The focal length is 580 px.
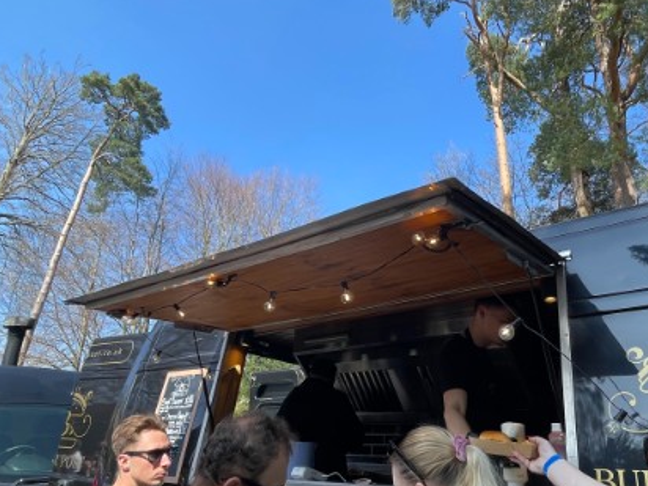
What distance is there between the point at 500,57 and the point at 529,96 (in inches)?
86.0

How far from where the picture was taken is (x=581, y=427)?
221cm

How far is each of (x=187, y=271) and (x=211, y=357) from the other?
4.84 feet

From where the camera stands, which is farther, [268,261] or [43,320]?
[43,320]

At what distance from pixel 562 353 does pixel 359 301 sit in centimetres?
175

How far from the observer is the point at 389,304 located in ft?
13.0

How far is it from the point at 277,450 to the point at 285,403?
287 centimetres

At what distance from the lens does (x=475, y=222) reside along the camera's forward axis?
2238mm

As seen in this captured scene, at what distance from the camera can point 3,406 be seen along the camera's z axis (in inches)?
256

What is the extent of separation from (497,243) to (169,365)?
311 cm

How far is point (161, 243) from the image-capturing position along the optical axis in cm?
2423

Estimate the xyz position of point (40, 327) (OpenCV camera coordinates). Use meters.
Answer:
(-11.04, 3.42, 24.30)

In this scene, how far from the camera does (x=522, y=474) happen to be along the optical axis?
8.41 feet

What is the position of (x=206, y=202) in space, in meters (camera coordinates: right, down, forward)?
(-4.30, -1.50, 22.69)

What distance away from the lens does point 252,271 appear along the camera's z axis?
3213 mm

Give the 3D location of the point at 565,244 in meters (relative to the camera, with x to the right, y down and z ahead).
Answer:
(1.14, 0.01, 2.61)

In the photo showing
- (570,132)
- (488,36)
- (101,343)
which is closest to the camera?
(101,343)

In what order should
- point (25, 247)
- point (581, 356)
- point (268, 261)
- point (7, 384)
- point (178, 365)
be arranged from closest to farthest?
point (581, 356) < point (268, 261) < point (178, 365) < point (7, 384) < point (25, 247)

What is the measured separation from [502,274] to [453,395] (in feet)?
2.66

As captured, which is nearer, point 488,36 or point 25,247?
point 488,36

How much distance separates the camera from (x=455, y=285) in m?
3.43

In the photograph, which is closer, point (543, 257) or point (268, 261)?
point (543, 257)

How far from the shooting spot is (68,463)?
4858 millimetres
